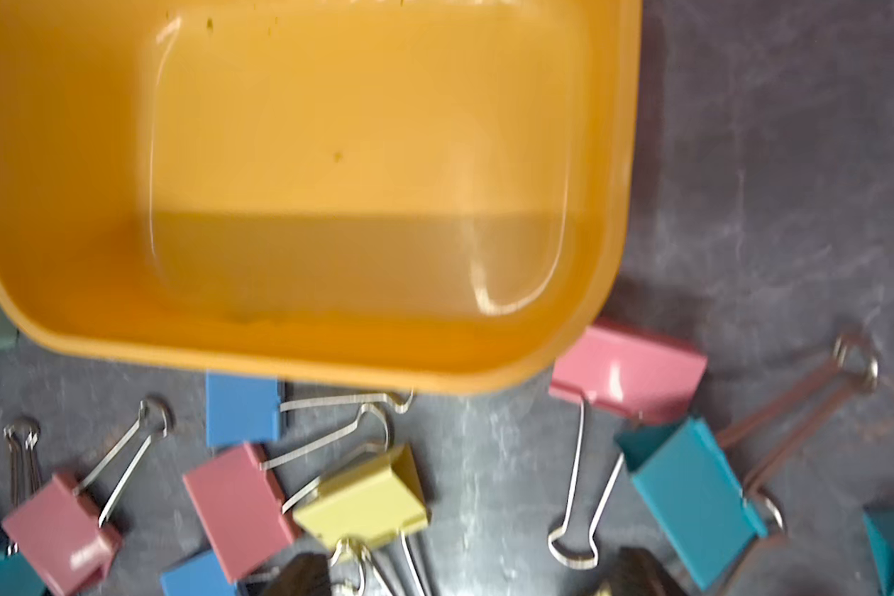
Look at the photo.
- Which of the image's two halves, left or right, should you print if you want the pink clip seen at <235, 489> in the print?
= left
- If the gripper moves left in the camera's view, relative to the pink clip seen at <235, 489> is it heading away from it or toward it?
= toward it
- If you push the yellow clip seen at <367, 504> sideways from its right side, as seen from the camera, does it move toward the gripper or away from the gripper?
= away from the gripper
